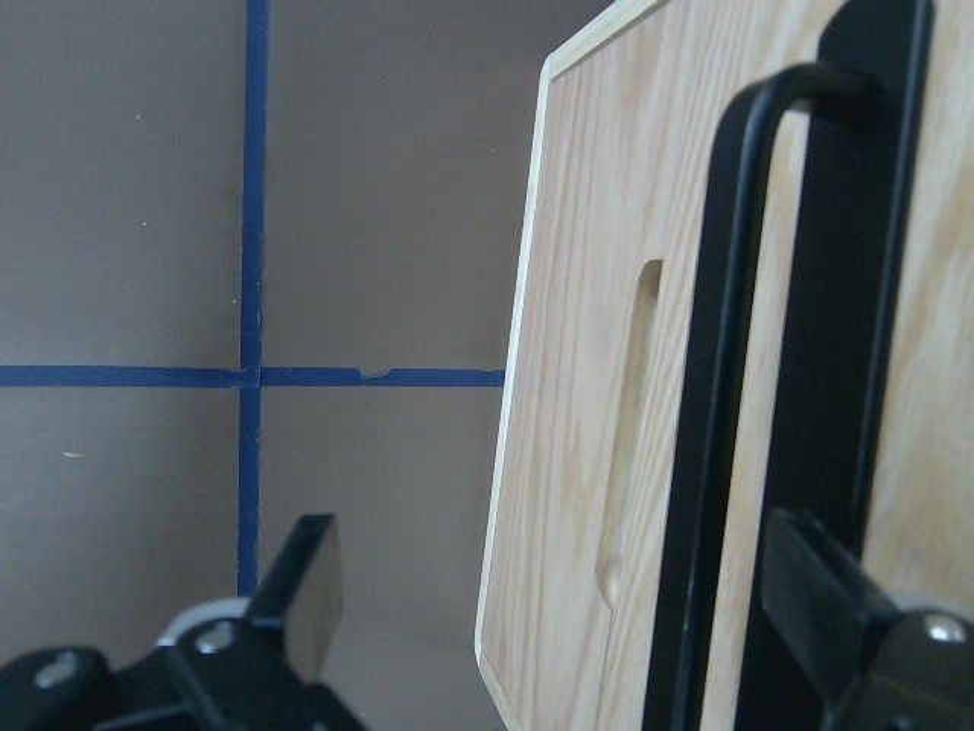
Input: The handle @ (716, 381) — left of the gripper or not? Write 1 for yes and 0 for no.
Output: 0
